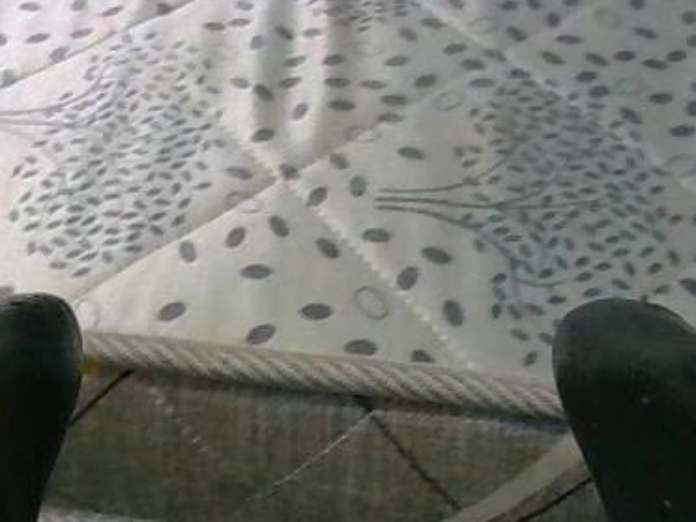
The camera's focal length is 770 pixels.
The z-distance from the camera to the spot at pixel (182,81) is 10.9 in.
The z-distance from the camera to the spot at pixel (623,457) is 3.4 in.
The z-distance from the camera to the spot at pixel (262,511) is 9.1 in.
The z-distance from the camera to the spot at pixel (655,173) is 10.1 in.
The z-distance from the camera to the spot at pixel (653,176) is 10.1 in.
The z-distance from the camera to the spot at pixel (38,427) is 3.3 in.
